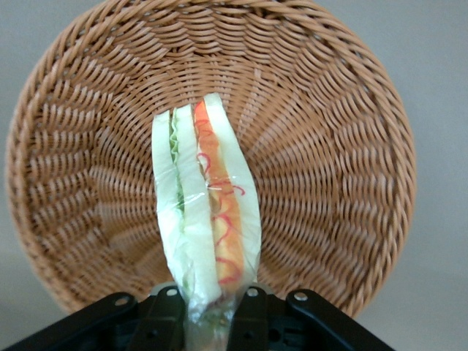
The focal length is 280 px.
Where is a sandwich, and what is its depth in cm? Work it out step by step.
Position in the image: (208, 234)
Edge pixels: (160, 233), (259, 213)
Size in the image = sqrt((259 - 160)**2 + (233 - 213)**2) = 101 px
Actual size ~ 5.0 cm
Distance = focal length * actual size / size in the image = 280 * 5.0 / 101 = 13.9 cm
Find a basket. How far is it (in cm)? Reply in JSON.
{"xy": [344, 183], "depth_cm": 23.8}
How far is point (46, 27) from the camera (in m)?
0.234
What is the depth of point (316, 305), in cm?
10.7
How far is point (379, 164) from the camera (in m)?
0.207
